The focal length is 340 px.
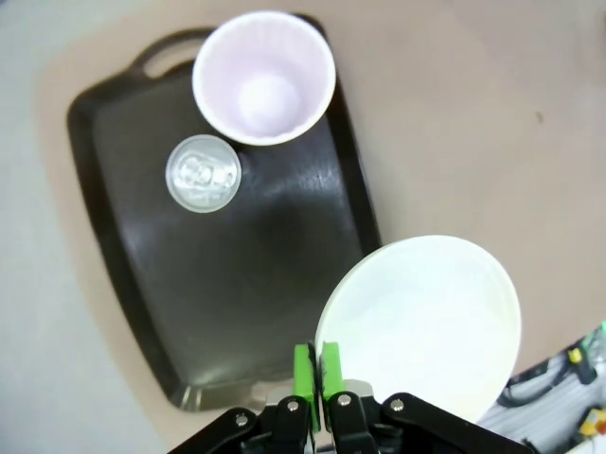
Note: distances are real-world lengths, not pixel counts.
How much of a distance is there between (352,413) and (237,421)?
0.114 ft

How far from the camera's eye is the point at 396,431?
8.5cm

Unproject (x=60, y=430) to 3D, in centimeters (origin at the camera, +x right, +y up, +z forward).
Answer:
(-36.2, -30.2, 37.6)

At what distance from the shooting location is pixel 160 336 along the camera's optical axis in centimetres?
36.3

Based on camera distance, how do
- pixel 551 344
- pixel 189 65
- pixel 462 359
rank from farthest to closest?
pixel 551 344
pixel 189 65
pixel 462 359

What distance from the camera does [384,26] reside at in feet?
1.039

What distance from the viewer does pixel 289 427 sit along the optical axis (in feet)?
0.293

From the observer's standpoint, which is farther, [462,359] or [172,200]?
[172,200]

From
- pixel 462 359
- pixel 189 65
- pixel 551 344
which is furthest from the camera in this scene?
pixel 551 344

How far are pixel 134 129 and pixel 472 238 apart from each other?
1.342 ft

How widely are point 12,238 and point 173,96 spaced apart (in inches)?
10.34

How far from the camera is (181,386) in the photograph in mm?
382

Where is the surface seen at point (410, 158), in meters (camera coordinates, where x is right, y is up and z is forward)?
(0.126, 0.083, 0.356)

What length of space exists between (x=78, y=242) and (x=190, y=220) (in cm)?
13.7

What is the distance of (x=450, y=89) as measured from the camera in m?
0.341

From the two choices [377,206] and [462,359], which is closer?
[462,359]

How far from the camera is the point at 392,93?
33.5 centimetres

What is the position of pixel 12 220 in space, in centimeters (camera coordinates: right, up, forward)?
(-33.7, 1.6, 31.1)

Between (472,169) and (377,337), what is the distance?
30.2cm

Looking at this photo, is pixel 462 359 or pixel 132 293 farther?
pixel 132 293

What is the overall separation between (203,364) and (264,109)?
11.55 inches

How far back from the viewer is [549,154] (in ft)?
1.274

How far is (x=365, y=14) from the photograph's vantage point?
1.023 feet
